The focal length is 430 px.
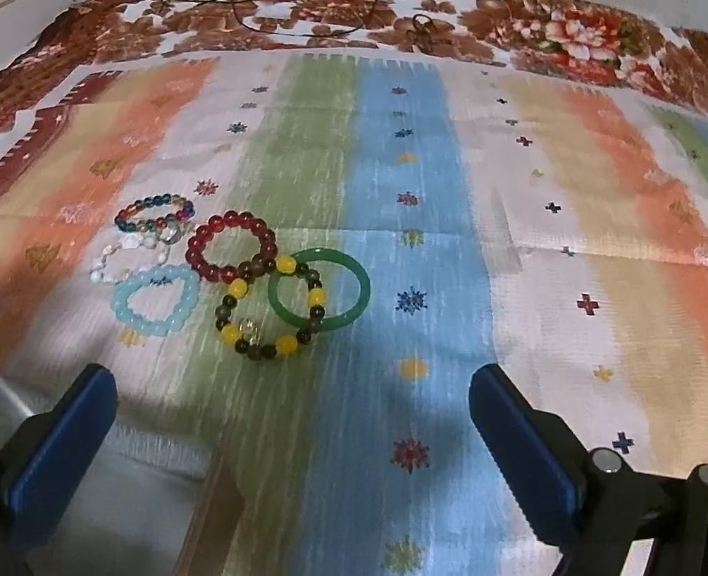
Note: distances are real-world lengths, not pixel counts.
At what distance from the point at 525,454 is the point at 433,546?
148 mm

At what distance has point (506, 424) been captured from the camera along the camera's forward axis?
0.10 meters

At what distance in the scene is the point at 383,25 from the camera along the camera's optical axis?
72.0cm

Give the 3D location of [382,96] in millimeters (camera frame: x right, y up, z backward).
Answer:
(41, 245, -522)

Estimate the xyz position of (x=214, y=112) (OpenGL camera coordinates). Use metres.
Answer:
(-0.171, 0.218, -0.487)

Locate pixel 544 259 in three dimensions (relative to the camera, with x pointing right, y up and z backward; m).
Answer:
(0.161, 0.021, -0.338)

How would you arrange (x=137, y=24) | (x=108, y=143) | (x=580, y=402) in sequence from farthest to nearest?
(x=137, y=24) > (x=108, y=143) > (x=580, y=402)

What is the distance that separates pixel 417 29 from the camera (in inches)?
28.14

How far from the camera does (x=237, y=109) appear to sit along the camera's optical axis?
49.5cm

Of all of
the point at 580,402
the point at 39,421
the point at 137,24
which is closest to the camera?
the point at 39,421

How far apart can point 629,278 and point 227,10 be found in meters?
0.87

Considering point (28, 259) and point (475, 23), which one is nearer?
point (28, 259)

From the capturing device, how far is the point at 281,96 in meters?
0.52

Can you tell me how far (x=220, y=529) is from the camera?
6.64 inches

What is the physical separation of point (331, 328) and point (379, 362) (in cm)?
4.0

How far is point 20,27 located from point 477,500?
4.148 feet

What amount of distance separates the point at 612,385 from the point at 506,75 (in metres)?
0.53

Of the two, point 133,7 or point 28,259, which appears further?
point 133,7

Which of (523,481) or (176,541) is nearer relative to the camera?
(523,481)

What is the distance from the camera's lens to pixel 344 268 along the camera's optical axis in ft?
1.07

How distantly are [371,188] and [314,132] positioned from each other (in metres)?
0.12

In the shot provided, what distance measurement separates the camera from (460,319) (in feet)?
0.98

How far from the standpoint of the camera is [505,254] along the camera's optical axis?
339 mm
